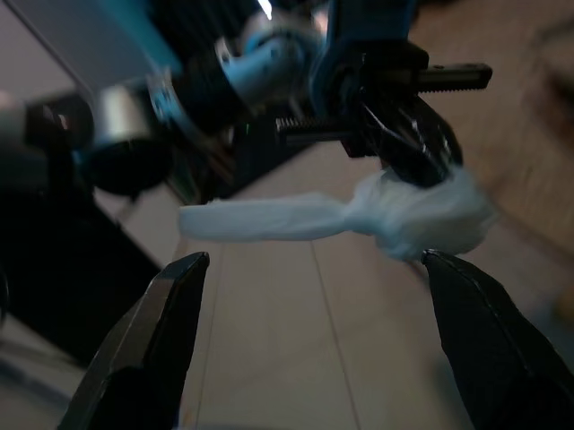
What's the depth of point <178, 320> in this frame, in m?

roughly 0.080 m

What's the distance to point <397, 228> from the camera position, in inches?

roughly 5.6 in

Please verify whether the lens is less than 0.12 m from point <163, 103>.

no

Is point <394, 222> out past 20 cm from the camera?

no

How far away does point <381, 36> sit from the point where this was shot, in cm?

roughly 16.7 cm

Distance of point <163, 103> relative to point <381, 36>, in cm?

roughly 15.8 cm

